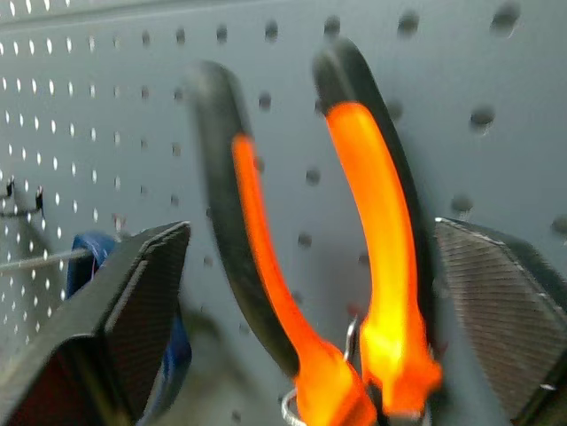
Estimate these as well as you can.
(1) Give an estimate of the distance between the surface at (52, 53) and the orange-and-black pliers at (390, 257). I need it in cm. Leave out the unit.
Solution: 23.7
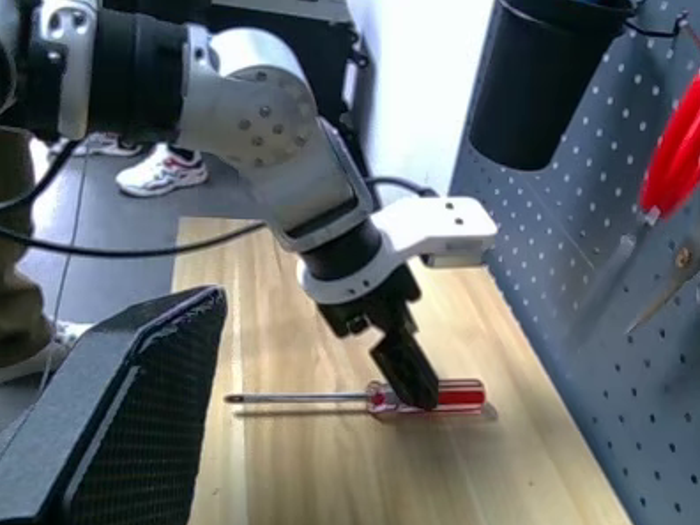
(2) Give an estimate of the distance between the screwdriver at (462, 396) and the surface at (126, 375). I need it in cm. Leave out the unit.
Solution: 42.7
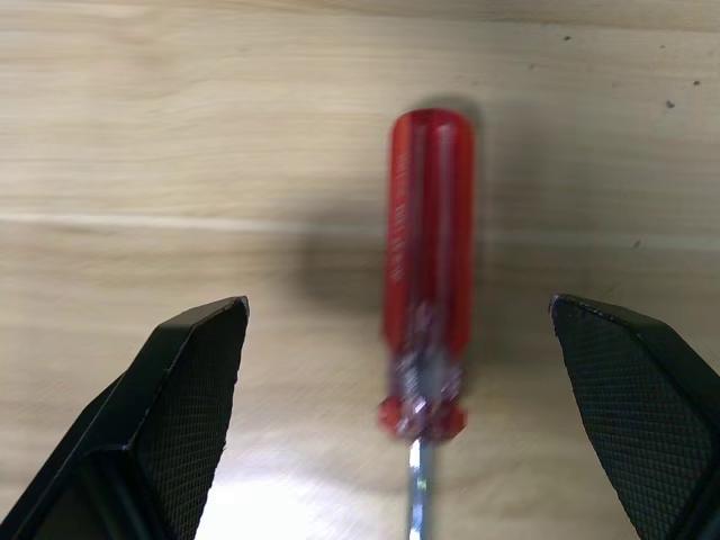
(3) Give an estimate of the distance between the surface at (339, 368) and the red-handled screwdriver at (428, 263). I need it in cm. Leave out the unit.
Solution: 3.9
